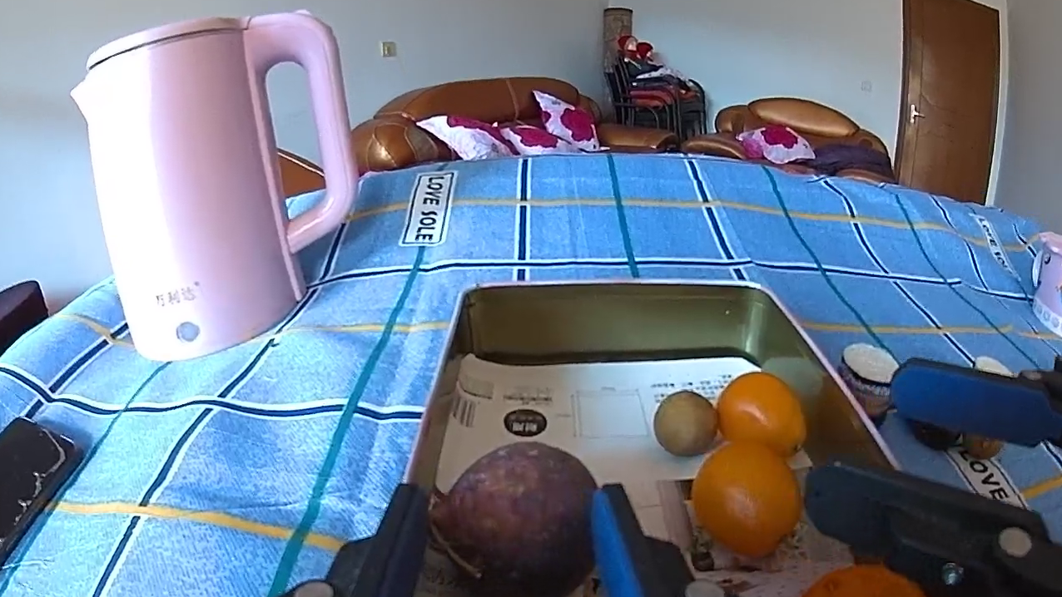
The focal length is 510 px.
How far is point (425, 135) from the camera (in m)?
2.243
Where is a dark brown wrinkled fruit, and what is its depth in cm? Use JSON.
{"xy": [513, 520], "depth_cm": 12.7}
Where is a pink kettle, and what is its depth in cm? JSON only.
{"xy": [199, 238], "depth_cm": 26.7}
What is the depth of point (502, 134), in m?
2.393
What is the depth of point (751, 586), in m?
0.144
